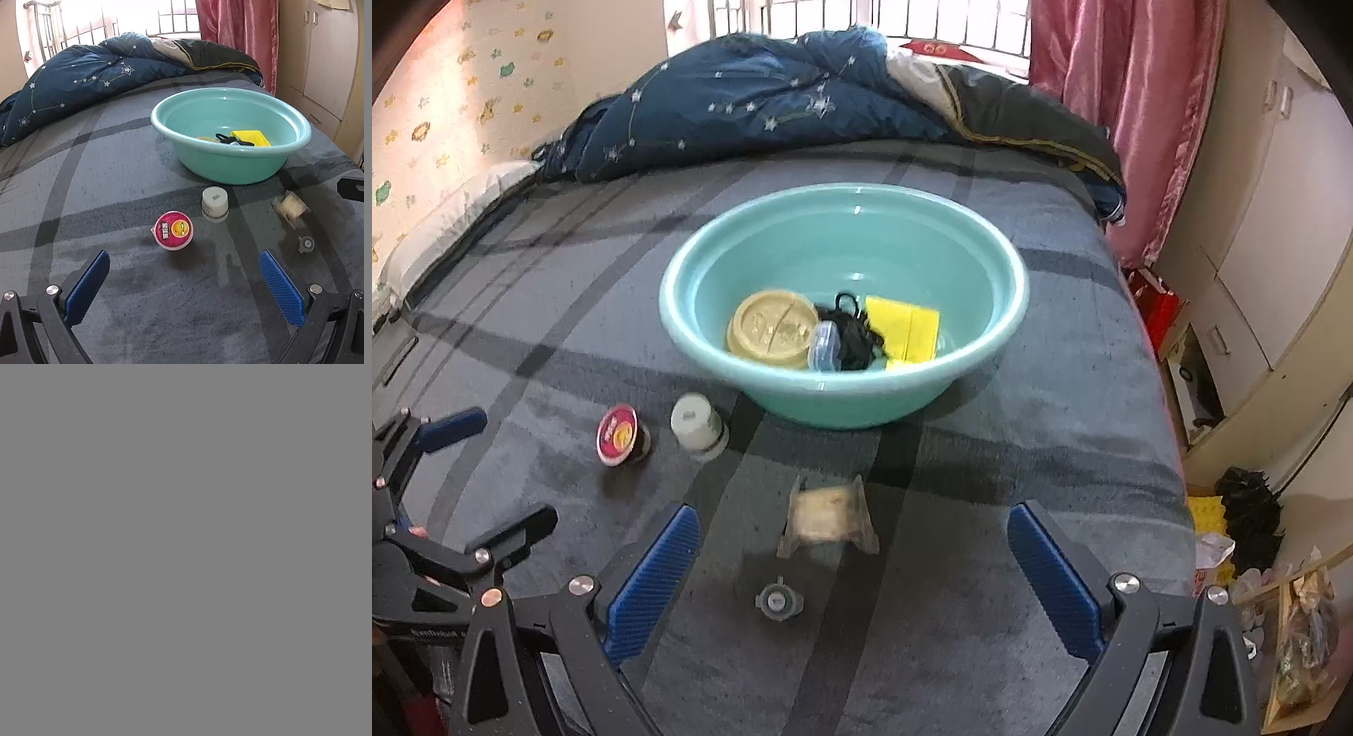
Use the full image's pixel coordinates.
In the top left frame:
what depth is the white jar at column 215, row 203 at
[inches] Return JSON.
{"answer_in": 8.5}

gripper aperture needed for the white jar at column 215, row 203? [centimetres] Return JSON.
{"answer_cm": 3.4}

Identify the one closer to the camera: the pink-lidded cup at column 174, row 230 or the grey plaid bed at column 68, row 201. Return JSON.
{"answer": "pink-lidded cup"}

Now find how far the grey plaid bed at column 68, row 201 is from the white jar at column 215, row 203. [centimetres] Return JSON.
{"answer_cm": 25.3}

